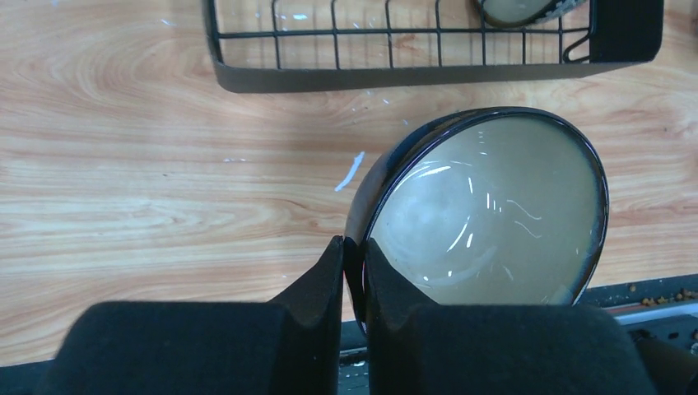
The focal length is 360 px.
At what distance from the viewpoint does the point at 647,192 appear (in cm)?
34.5

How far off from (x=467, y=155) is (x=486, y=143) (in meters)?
0.010

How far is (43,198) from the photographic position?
0.654ft

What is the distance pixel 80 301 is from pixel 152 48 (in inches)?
6.18

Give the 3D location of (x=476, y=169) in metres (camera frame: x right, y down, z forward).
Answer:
(0.057, -0.015, 0.168)

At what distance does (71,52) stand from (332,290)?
0.214 meters

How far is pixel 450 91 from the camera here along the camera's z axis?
0.269m

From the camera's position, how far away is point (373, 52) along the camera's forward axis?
246mm

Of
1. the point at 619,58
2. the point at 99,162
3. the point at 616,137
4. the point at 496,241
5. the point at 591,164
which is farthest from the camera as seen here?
the point at 616,137

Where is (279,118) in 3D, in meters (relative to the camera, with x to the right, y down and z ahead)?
(-0.050, -0.054, 0.233)

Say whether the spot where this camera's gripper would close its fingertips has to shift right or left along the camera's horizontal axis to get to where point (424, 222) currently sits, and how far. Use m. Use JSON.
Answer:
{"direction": "right", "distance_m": 0.036}

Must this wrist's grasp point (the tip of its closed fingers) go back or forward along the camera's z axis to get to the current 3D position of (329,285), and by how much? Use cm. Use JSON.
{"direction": "back", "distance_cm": 5.6}

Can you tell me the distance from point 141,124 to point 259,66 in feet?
0.261

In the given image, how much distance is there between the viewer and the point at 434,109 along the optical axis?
26.6 centimetres

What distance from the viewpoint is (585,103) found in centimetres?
31.0

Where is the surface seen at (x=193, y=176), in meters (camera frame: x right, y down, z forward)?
(-0.101, -0.015, 0.222)

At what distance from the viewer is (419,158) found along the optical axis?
4.84 inches

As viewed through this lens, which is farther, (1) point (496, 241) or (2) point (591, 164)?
(1) point (496, 241)

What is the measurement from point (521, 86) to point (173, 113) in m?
0.260

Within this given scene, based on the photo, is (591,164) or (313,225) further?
(313,225)

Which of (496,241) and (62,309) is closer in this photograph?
(496,241)

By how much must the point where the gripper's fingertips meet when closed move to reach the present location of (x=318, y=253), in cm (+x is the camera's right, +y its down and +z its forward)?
(-2.6, 1.9, 10.2)

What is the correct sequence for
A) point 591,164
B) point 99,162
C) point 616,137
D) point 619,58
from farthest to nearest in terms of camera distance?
1. point 616,137
2. point 619,58
3. point 99,162
4. point 591,164

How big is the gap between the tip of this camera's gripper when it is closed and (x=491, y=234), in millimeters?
75

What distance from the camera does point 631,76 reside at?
1.060 feet

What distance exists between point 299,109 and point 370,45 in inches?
2.67

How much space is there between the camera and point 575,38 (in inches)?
11.74
